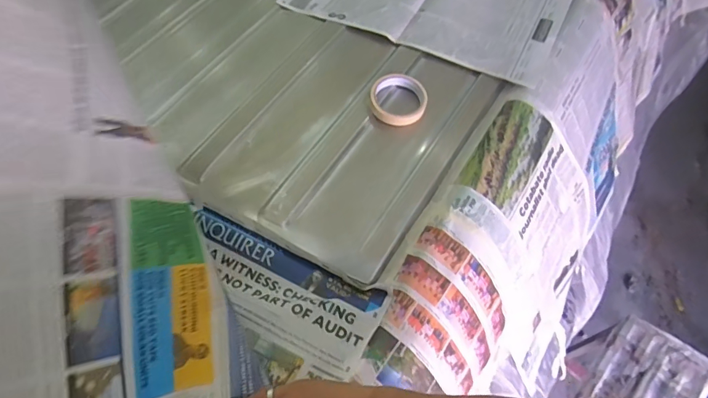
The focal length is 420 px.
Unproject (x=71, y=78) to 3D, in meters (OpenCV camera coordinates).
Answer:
(-0.256, -0.110, 0.383)

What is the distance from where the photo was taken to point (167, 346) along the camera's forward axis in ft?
1.35

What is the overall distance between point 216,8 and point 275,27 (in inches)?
5.47

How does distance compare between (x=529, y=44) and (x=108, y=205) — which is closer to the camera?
(x=108, y=205)

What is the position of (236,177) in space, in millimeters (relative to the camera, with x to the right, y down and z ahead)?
(-177, -32, 637)

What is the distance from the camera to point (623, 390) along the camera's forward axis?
4.278 feet

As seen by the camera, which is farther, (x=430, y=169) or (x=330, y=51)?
(x=330, y=51)

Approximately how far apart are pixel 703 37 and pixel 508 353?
1.83m

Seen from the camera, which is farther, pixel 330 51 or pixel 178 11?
pixel 178 11

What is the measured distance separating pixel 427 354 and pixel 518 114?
1.322ft

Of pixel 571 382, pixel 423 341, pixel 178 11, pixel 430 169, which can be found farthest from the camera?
pixel 571 382

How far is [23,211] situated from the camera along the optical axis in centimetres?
34.5

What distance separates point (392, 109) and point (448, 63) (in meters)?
0.14

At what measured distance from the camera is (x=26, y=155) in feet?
1.15

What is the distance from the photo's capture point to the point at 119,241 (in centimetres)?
39.4

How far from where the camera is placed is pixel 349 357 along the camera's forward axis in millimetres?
499

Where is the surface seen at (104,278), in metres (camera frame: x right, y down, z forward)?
(-0.225, 0.072, 0.383)

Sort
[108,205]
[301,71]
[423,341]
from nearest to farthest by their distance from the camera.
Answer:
1. [108,205]
2. [423,341]
3. [301,71]

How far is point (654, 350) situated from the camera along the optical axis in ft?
4.46

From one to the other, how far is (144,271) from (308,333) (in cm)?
20.1

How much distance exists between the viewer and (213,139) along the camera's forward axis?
675 millimetres

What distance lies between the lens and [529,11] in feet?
2.68

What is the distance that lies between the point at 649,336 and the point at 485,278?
1.15 metres
